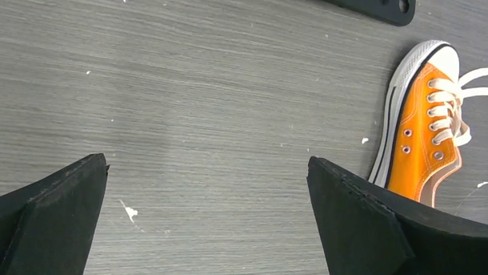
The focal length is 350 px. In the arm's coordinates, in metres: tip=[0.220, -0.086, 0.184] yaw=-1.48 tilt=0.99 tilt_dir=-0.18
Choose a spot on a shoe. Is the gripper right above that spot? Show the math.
Shoe: pixel (427, 131)
Spot straight below the gripper: (134, 153)
Gap right in the image ~ 0.312 m
Gap up in the image ~ 0.021 m
Image right, in the arm's axes = (cos(yaw), sin(yaw)) = (cos(-1.48), sin(-1.48)) = (0.091, -0.996)
Image up, in the arm's axes = (-sin(yaw), cos(yaw)) = (0.996, 0.091)
Move = gap right * image right + gap up * image up = 0.312 * (0.091, -0.996) + 0.021 * (0.996, 0.091) = (0.049, -0.309) m
Target = tip + move = (0.220, -0.086) + (0.049, -0.309) = (0.269, -0.395) m
Length of the move = sqrt(0.049**2 + (-0.309)**2) = 0.313 m
Lined up (within 0.02 m)? 0.313 >= 0.02, so no
